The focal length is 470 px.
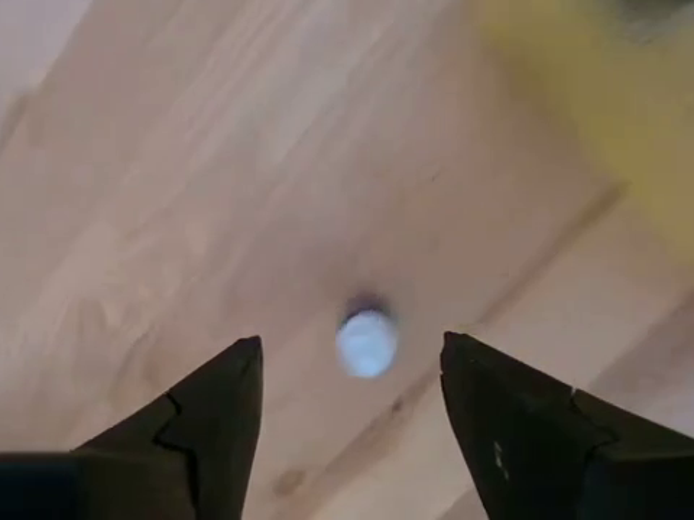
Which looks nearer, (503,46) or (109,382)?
(503,46)

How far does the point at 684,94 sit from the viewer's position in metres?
0.173

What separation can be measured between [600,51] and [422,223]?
85 millimetres

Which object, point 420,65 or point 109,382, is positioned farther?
point 109,382

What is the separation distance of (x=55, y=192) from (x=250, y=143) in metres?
0.086

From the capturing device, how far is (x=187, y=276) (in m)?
0.188

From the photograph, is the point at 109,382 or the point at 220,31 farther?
the point at 109,382

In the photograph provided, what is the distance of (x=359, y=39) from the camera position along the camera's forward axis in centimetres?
17.4

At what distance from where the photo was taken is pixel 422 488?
197mm

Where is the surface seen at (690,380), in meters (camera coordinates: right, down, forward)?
(0.128, 0.045, 0.186)

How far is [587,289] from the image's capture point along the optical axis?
18.3 centimetres

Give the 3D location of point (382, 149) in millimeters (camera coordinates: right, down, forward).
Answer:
(13, -42, 179)

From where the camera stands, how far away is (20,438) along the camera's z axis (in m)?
0.200

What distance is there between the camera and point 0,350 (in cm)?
19.5

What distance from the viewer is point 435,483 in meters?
0.196

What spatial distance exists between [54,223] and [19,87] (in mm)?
57

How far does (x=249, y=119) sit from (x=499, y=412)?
0.142 m

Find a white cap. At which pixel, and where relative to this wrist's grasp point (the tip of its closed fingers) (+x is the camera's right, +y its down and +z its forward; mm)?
(366, 344), offset (6, 6, 39)
